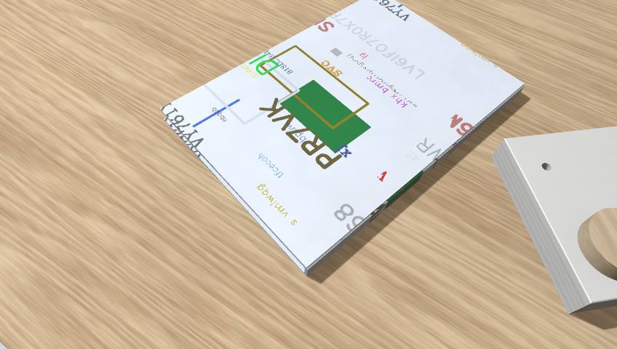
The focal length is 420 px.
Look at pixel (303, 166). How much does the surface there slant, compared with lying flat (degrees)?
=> 0
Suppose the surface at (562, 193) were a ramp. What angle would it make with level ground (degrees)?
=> 0
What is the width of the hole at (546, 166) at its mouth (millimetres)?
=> 5
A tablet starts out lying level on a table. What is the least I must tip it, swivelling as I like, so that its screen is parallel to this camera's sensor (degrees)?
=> 33
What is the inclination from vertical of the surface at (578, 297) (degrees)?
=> 0
